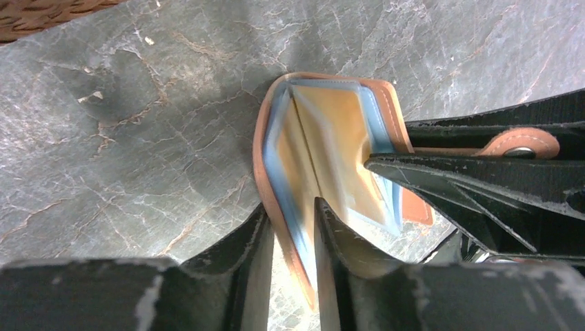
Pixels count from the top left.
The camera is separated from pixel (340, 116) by 138 millimeters.
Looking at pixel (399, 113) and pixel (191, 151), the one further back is pixel (191, 151).
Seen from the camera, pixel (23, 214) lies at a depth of 123 millimeters.
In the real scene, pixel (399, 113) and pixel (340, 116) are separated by 26 millimeters, point to point.
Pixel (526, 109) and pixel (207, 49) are 138 millimeters apart.
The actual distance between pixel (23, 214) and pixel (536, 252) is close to 216 millimeters.
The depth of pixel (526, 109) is 113 millimeters.
